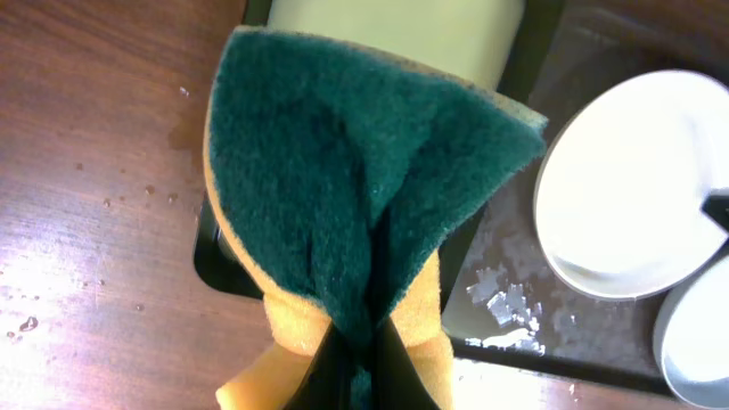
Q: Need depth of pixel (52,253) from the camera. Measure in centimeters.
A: In camera coordinates, pixel (52,253) has a depth of 27.8 cm.
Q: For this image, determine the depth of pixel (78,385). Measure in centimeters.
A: From where the picture was taken, pixel (78,385) is about 31.0 cm away.
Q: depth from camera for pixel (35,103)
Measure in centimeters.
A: From where the picture was taken, pixel (35,103) is about 25.1 cm away.
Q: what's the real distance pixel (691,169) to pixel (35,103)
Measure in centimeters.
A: Straight-line distance, pixel (691,169) to pixel (35,103): 51.7 cm.
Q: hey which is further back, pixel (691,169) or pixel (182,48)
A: Depth comparison of pixel (691,169) and pixel (182,48): the farther is pixel (691,169).
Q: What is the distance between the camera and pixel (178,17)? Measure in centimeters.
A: The z-distance from the camera to pixel (178,17) is 24.7 cm.
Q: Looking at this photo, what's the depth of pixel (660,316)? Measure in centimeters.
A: The camera depth at pixel (660,316) is 35.9 cm.
